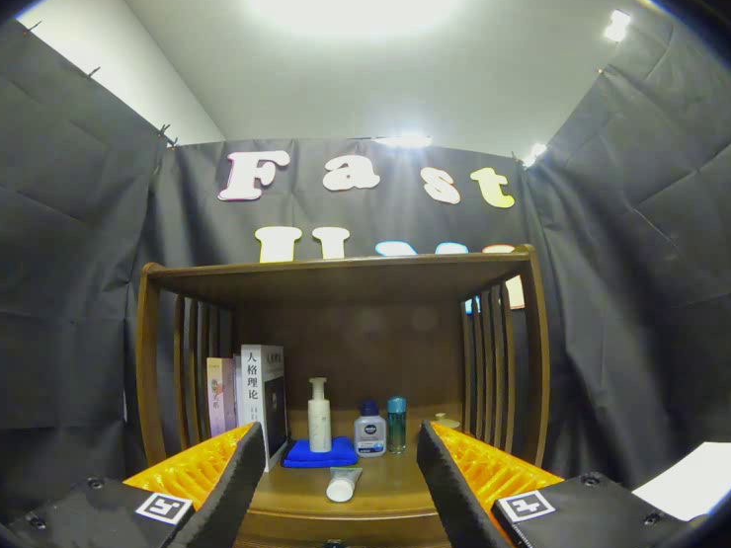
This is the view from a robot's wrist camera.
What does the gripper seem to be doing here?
It seems to be reaching toward the wooden shelf with its jaws open, perhaps to pick up or tidy one of the items.
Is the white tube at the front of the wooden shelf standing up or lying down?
The white tube is lying down.
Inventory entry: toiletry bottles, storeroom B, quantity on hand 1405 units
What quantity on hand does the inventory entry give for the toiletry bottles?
1405 units
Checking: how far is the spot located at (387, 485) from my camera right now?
15.6 inches
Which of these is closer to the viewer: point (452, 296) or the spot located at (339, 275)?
the spot located at (339, 275)
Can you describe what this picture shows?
A gripper with orange ribbed fingers faces a wooden shelf unit holding books, bottles, a tube and a blue cloth, with dark curtains and colorful cut-out letters behind it.
